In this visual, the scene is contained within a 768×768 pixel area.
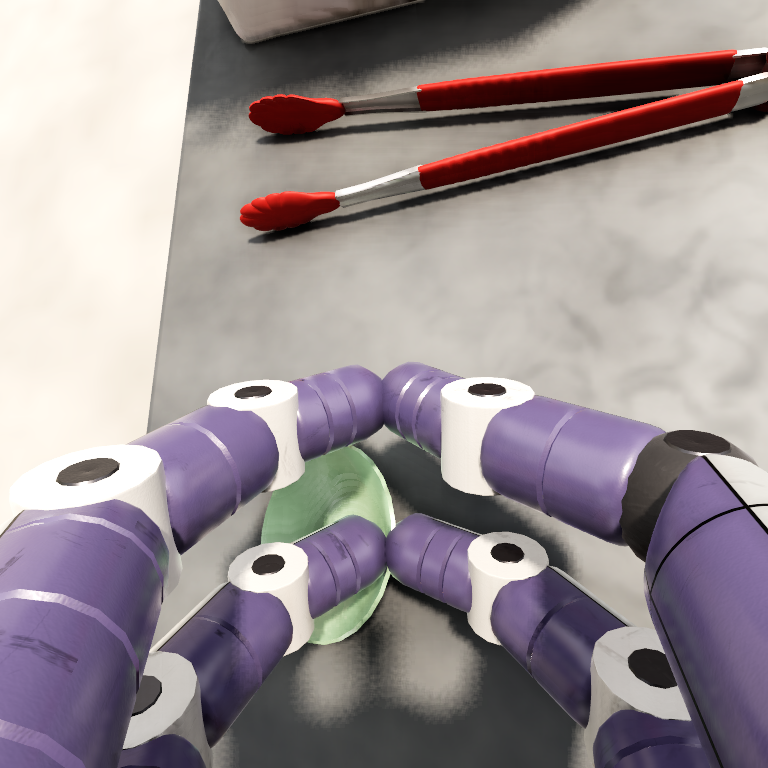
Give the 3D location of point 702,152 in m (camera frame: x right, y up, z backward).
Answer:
(0.149, 0.109, -0.259)

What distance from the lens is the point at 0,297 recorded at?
1.38 metres

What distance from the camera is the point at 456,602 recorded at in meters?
0.18

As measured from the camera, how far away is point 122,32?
1.52 metres

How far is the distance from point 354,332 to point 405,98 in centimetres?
12.8

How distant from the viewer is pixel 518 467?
133 mm

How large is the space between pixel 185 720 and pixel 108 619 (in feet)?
0.21

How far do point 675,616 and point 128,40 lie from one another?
1.88 meters

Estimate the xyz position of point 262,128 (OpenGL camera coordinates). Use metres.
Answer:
(-0.071, 0.150, -0.324)

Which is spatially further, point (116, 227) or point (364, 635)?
point (116, 227)

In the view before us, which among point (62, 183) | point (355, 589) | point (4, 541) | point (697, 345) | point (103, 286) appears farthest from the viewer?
point (62, 183)

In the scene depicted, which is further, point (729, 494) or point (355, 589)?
point (355, 589)

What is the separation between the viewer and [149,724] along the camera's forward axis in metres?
0.12

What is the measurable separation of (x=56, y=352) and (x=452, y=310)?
4.237 feet

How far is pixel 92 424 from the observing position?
3.955ft

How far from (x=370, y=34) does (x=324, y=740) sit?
14.76 inches

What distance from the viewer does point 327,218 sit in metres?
0.30

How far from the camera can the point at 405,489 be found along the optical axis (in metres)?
0.25

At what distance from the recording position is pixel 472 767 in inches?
8.61

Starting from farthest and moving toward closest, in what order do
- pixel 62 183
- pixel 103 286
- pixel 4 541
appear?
pixel 62 183 > pixel 103 286 > pixel 4 541

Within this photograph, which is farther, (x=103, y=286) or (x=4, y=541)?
(x=103, y=286)

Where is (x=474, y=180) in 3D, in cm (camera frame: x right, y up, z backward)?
(4.7, 10.6, -28.7)

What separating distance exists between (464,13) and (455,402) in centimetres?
27.8
